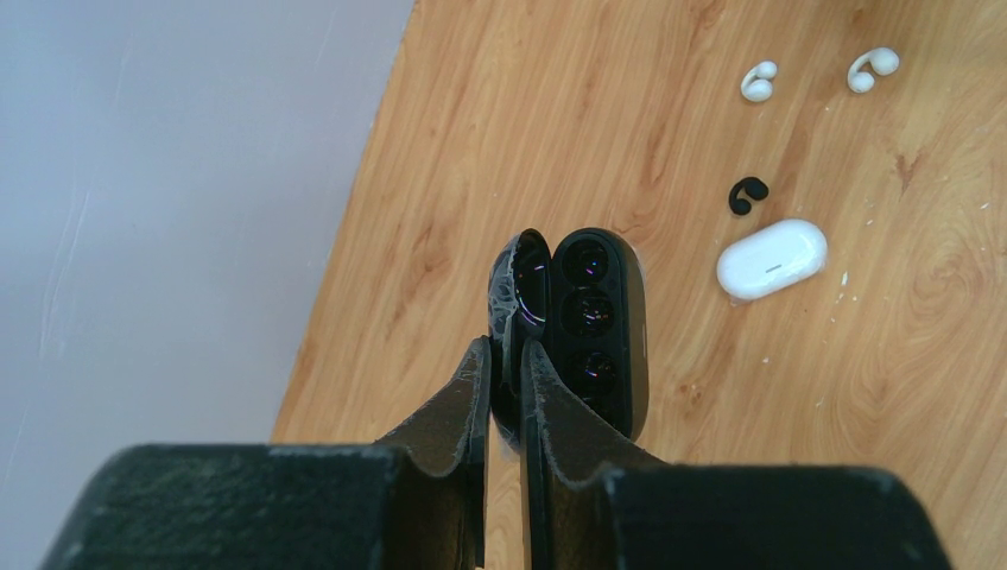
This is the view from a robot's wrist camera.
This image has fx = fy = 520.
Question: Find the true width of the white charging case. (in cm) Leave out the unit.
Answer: 4.0

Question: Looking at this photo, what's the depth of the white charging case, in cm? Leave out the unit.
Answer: 32.4

